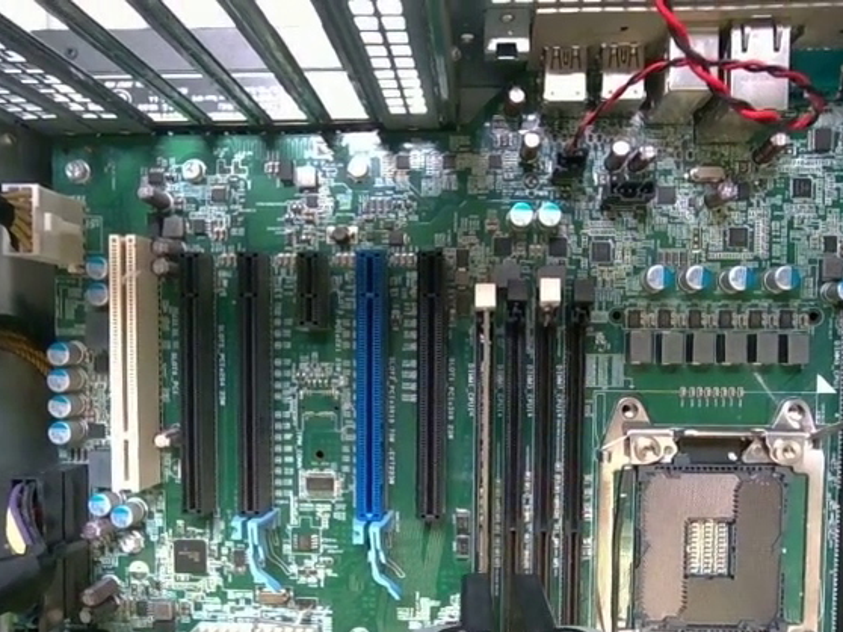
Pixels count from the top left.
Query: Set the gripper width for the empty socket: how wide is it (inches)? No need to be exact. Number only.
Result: 2
